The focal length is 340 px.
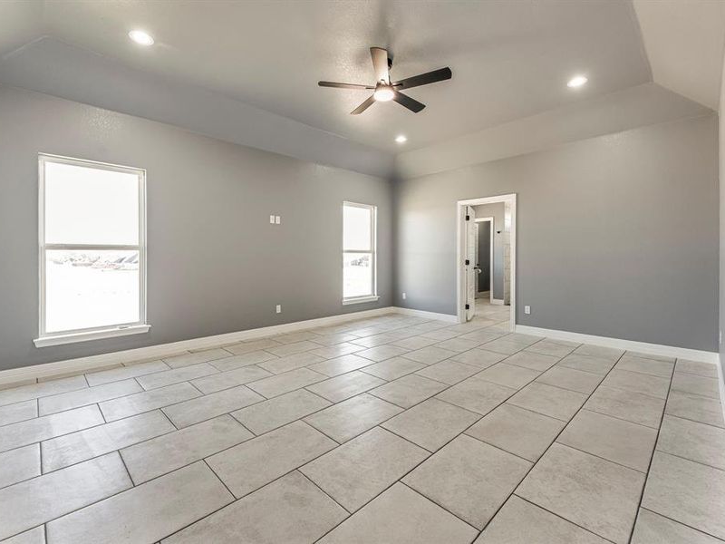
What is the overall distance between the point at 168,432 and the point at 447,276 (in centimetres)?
506

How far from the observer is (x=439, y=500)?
5.50 ft

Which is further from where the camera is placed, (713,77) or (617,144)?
(617,144)

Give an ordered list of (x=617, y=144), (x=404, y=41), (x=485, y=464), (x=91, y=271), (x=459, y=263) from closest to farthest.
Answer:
(x=485, y=464), (x=404, y=41), (x=91, y=271), (x=617, y=144), (x=459, y=263)

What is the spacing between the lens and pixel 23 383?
3069 mm

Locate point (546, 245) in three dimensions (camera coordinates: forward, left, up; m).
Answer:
(5.09, -2.70, 0.39)

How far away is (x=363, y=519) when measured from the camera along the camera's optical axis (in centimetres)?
154

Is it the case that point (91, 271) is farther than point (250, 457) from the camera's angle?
Yes

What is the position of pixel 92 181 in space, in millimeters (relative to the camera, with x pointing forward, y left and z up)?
(3607, 2958, 987)

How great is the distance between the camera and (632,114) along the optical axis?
4.12 m

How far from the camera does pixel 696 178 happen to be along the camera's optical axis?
12.9ft

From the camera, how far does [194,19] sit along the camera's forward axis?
8.68 feet

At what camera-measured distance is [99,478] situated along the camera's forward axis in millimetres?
1791

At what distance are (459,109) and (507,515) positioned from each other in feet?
13.8

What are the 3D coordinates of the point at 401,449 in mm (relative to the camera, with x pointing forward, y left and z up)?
(2115, -240, -1101)

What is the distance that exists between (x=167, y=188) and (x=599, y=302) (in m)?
5.76

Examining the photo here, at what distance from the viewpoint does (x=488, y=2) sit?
2532mm

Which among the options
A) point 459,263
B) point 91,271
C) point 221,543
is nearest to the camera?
point 221,543

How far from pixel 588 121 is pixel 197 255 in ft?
17.3

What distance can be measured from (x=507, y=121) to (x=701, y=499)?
437cm

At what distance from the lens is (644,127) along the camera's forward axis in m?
4.22

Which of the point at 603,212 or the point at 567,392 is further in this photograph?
the point at 603,212

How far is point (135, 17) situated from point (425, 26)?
230 centimetres
